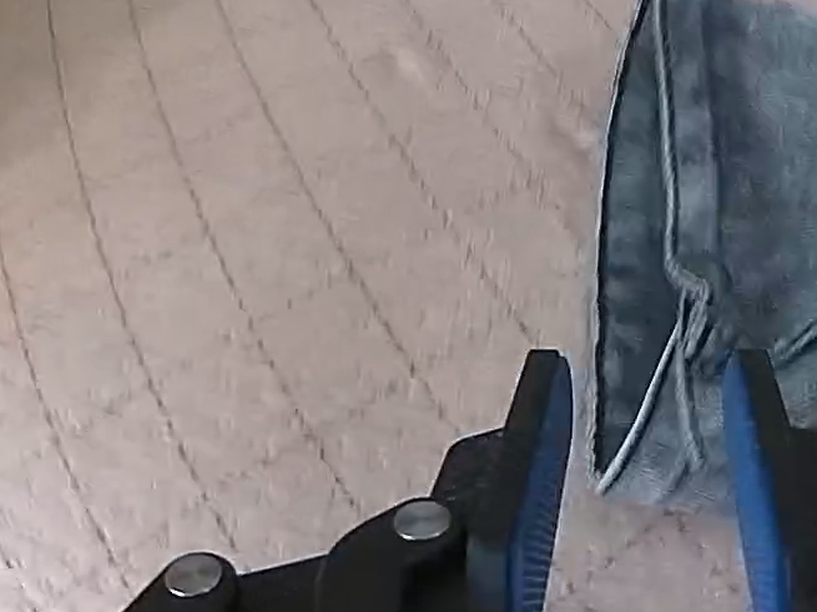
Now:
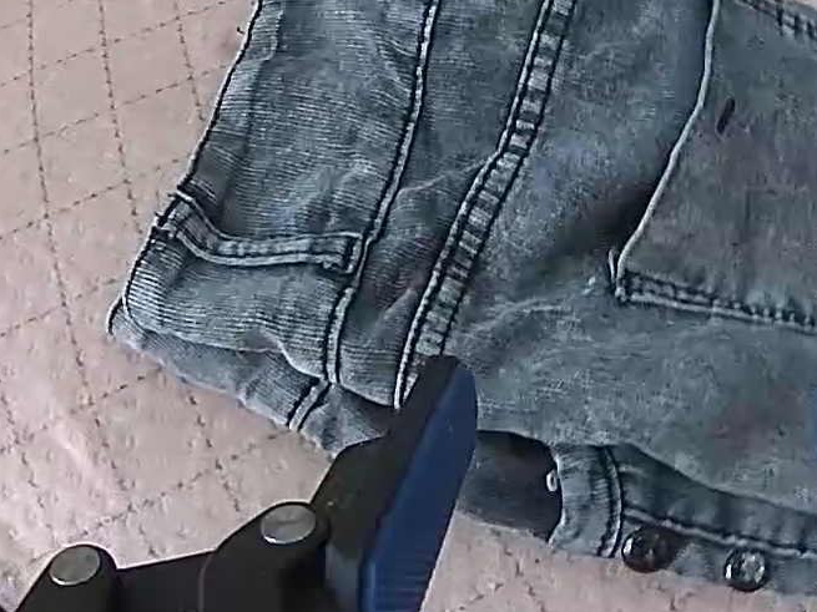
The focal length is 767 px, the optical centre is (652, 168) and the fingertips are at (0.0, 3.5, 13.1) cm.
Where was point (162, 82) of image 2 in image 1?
[497, 184]
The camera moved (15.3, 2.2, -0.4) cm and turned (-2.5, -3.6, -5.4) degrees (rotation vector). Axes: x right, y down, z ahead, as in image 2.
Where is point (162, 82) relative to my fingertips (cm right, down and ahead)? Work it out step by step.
In image 1: (497, 184)
Lens distortion: too large to triangulate
Depth by eye: about 24.6 cm
Right of the camera: about -18.5 cm
Down from the camera: about -3.2 cm
From the fingertips = (right, down, depth) - fingertips = (-18.5, -3.2, 24.6) - (0.0, 3.5, 13.1) = (-18.5, -6.7, 11.5) cm
Between the fingers? no
